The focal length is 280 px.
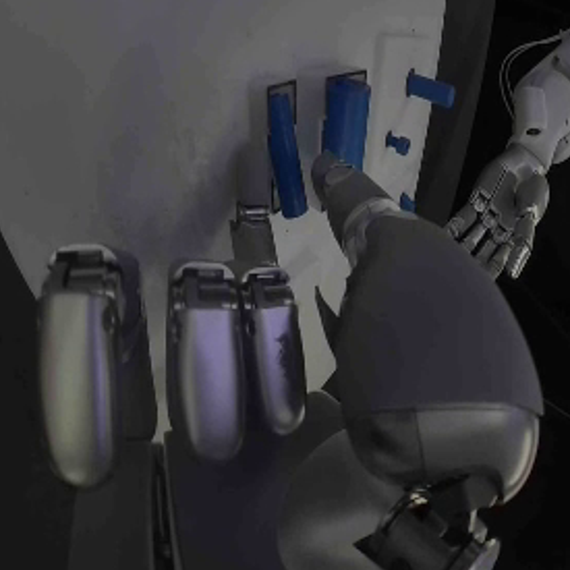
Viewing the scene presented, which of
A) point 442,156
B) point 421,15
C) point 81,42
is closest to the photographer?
point 81,42

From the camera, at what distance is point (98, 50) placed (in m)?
0.07

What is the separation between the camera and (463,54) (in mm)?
310

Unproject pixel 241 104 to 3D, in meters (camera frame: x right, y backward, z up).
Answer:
(-0.021, -0.118, 0.067)

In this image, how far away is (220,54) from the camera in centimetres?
10.0

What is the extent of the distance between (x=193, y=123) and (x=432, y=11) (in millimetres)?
267

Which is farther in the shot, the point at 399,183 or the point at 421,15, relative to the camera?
the point at 399,183

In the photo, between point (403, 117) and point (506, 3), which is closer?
point (403, 117)

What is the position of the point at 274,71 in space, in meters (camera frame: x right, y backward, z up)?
(-0.006, -0.121, 0.084)

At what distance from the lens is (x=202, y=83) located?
101 millimetres

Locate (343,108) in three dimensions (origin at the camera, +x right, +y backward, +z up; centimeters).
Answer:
(3.0, -13.1, 7.3)

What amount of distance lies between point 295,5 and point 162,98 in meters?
0.08

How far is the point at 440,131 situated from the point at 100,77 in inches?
15.96

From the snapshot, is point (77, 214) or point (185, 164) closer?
point (77, 214)

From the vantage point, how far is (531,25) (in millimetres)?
603

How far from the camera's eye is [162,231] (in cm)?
11.8

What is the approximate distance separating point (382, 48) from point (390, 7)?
0.03 meters

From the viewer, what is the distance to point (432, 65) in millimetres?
236

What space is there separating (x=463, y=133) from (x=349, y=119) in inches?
18.51

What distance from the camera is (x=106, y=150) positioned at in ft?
0.28

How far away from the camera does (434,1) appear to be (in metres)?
0.20

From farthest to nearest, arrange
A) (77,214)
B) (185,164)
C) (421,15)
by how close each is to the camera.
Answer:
1. (421,15)
2. (185,164)
3. (77,214)

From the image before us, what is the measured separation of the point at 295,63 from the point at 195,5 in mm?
61
